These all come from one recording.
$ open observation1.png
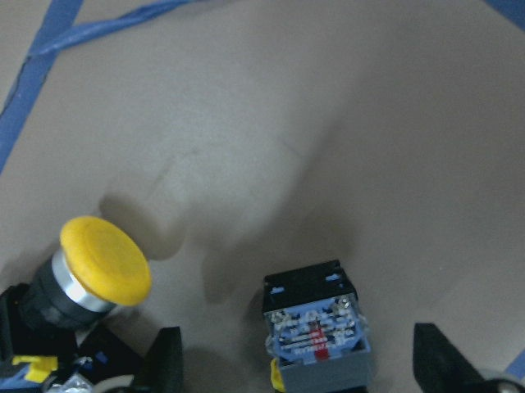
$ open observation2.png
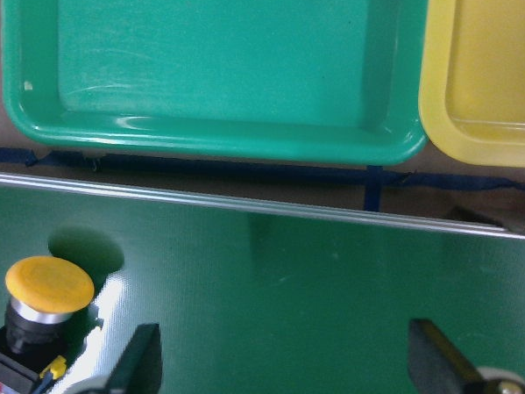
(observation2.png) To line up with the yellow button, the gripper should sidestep left.
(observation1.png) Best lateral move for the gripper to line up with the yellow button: left.
